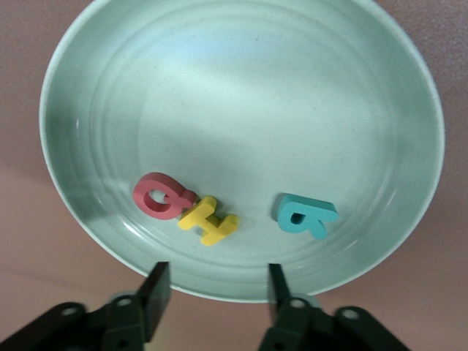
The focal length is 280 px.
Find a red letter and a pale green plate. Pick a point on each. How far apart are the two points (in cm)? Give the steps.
Red letter: pixel (157, 196), depth ≈ 18.4 cm
Pale green plate: pixel (241, 80), depth ≈ 13.9 cm
Gap across the image ≈ 8.0 cm
Depth gap = 18.4 − 13.9 = 4.5 cm
Distance = √(gap across the image² + depth gap²) = √(8.0² + 4.5²) = 9.2 cm
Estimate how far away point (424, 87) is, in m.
0.110
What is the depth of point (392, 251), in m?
0.159
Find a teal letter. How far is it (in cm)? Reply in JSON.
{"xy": [306, 214], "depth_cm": 17.2}
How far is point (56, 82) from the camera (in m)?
0.126
